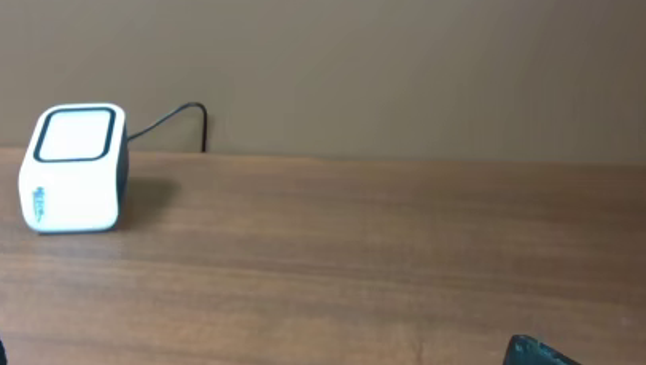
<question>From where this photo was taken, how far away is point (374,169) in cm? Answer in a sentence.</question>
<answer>It's about 60.7 cm away.</answer>
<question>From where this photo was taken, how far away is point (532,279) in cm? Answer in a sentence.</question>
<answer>It's about 43.7 cm away.</answer>
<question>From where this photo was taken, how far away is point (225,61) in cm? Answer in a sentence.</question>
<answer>It's about 58.0 cm away.</answer>
